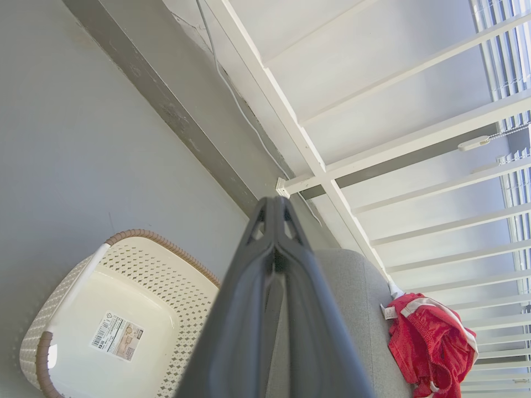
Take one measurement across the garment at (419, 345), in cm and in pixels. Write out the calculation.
Physical size ≈ 17.2 cm
Edge pixels: (389, 345), (476, 345)
Size in pixels = 476 - 389 = 87 px
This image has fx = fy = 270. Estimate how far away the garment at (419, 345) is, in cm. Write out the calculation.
Depth = focal length · physical size / size in pixels = 270 · 17.2 / 87 = 53.4 cm
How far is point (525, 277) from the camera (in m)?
1.076
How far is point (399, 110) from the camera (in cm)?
94.7
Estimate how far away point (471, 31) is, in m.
0.720
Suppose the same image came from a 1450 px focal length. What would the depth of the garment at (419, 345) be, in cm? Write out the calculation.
Depth = focal length · physical size / size in pixels = 1450 · 17.2 / 87 = 286.7 cm
